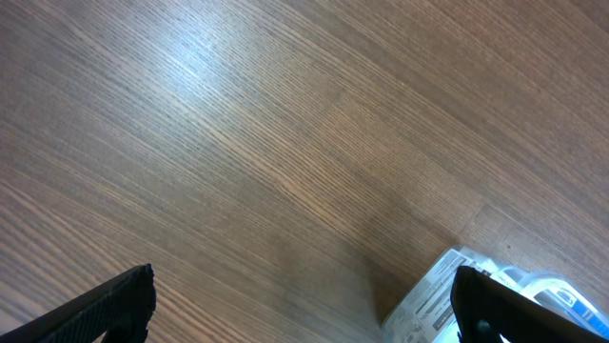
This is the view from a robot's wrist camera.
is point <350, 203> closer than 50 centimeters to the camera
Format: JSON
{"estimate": true}
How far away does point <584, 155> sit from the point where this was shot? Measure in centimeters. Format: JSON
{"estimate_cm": 28}
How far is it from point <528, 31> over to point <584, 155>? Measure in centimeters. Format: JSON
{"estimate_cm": 13}
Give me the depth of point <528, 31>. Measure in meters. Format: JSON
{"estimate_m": 0.27}
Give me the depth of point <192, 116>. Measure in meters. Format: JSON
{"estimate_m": 0.25}
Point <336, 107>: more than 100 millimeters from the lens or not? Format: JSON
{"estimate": true}
